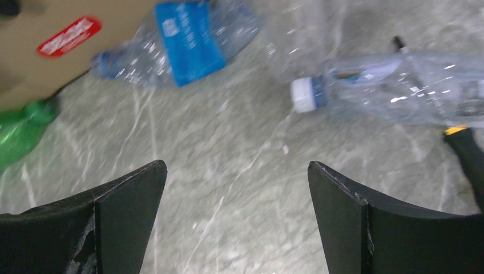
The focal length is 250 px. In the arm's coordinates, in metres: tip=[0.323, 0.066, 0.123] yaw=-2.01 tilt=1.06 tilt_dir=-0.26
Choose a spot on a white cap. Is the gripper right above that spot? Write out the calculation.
White cap: pixel (303, 95)
Spot straight below the gripper: (274, 170)
Offset right in the picture: about 0.036 m
Offset up in the picture: about 0.065 m
Picture right, in the arm's axes = (cos(yaw), sin(yaw)) = (cos(-2.01), sin(-2.01)) = (-0.425, -0.905)
Picture up, in the arm's axes = (-sin(yaw), cos(yaw)) = (0.905, -0.425)
Move = offset right * picture right + offset up * picture up = 0.036 * (-0.425, -0.905) + 0.065 * (0.905, -0.425) = (0.044, -0.060) m
Target = tip + move = (0.323, 0.066) + (0.044, -0.060) = (0.367, 0.006) m
Length of the move = sqrt(0.044^2 + (-0.060)^2) = 0.074 m
Lined up (within 0.02 m)? 0.074 >= 0.02, so no
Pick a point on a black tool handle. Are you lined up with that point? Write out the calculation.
Black tool handle: pixel (469, 155)
Spot straight below the gripper: (274, 170)
Offset right in the picture: about 0.164 m
Offset up in the picture: about 0.012 m
Picture right, in the arm's axes = (cos(yaw), sin(yaw)) = (cos(-2.01), sin(-2.01)) = (-0.425, -0.905)
Picture up, in the arm's axes = (-sin(yaw), cos(yaw)) = (0.905, -0.425)
Move = offset right * picture right + offset up * picture up = 0.164 * (-0.425, -0.905) + 0.012 * (0.905, -0.425) = (-0.059, -0.154) m
Target = tip + move = (0.323, 0.066) + (-0.059, -0.154) = (0.264, -0.088) m
Length of the move = sqrt((-0.059)^2 + (-0.154)^2) = 0.165 m
Lined up (within 0.02 m)? 0.165 >= 0.02, so no
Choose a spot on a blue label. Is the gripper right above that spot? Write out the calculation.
Blue label: pixel (182, 40)
Spot straight below the gripper: (274, 170)
Offset right in the picture: about -0.089 m
Offset up in the picture: about 0.137 m
Picture right, in the arm's axes = (cos(yaw), sin(yaw)) = (cos(-2.01), sin(-2.01)) = (-0.425, -0.905)
Picture up, in the arm's axes = (-sin(yaw), cos(yaw)) = (0.905, -0.425)
Move = offset right * picture right + offset up * picture up = -0.089 * (-0.425, -0.905) + 0.137 * (0.905, -0.425) = (0.162, 0.022) m
Target = tip + move = (0.323, 0.066) + (0.162, 0.022) = (0.485, 0.088) m
Length of the move = sqrt(0.162^2 + 0.022^2) = 0.163 m
Lined up (within 0.02 m)? 0.163 >= 0.02, so no
